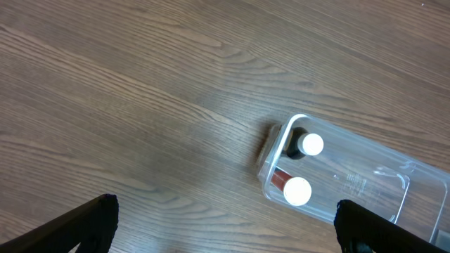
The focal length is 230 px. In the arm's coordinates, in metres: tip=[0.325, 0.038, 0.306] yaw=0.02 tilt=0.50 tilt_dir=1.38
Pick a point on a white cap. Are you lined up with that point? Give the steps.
White cap: at (297, 190)
Spot straight below the gripper: (204, 152)
Offset right in the image ≈ 0.109 m
Offset up in the image ≈ -0.036 m
Image right, in the arm's axes = (cos(yaw), sin(yaw)) = (cos(0.02), sin(0.02)) = (1.000, 0.020)
Image up, in the arm's axes = (-sin(yaw), cos(yaw)) = (-0.020, 1.000)
Move = offset right × image right + offset up × image up = 0.109 × (1.000, 0.020) + (-0.036) × (-0.020, 1.000) = (0.110, -0.034) m
Target = tip + move = (0.325, 0.038) + (0.110, -0.034) = (0.435, 0.004) m
Distance to move = √(0.110² + (-0.034)²) = 0.115 m
Lined up (within 0.02 m)? 0.115 ≥ 0.02, so no
